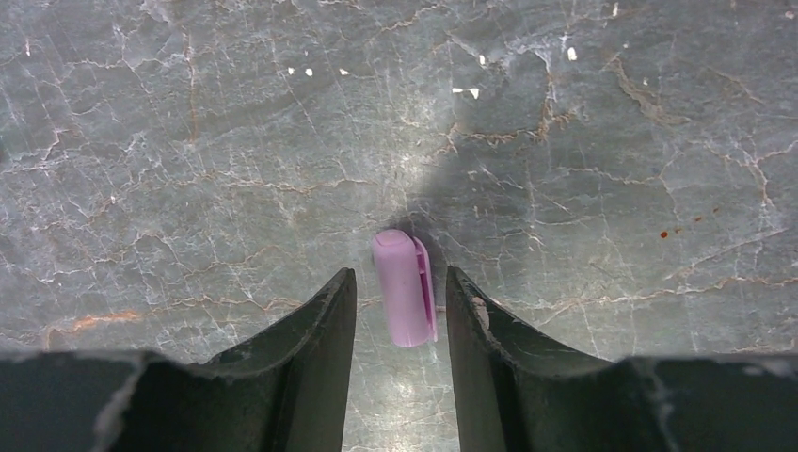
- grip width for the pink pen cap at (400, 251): 0.018 meters
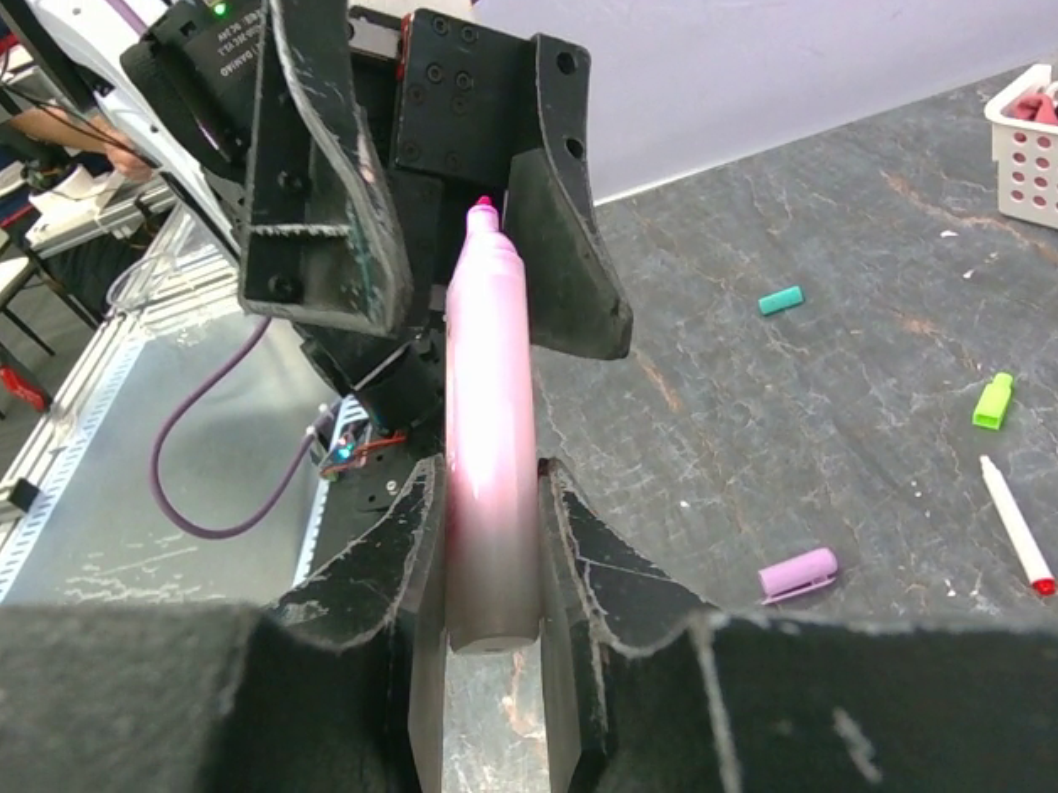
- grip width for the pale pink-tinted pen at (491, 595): 0.017 meters
